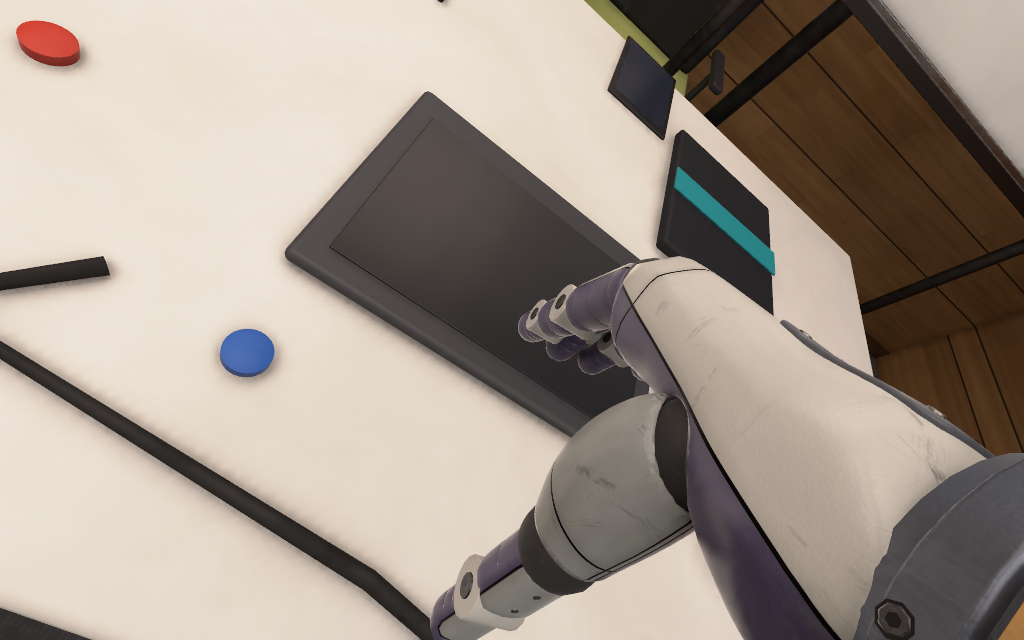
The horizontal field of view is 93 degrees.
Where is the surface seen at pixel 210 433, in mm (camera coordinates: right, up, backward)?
(-234, -88, -378)

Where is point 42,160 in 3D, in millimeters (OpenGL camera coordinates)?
(-377, 128, -392)

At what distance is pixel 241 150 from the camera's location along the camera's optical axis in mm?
490

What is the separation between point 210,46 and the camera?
1.707 feet

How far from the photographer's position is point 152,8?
0.501 metres

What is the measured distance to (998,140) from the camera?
1370 mm

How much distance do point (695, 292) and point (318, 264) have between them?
1.383 ft

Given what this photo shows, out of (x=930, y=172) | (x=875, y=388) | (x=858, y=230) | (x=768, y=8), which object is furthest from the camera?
(x=858, y=230)

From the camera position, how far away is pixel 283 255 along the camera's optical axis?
1.539ft

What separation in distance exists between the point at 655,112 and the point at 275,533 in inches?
40.35

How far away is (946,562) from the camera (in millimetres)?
52

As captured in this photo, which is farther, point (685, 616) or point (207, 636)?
point (685, 616)

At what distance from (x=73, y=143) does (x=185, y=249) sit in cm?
12.2

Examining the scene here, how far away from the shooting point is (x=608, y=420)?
103mm

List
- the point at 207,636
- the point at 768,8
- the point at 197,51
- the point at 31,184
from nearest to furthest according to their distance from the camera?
the point at 207,636
the point at 31,184
the point at 197,51
the point at 768,8

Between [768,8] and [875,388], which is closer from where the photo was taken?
[875,388]

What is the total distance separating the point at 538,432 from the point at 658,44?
1.774m

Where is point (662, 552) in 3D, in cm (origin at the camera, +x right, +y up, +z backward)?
(17.7, -27.3, -57.3)

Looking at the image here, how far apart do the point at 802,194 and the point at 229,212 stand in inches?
107.14

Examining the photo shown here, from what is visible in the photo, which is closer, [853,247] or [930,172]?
[930,172]

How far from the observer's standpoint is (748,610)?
0.238 feet

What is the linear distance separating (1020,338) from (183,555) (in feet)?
11.865

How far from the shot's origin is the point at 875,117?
2128 millimetres
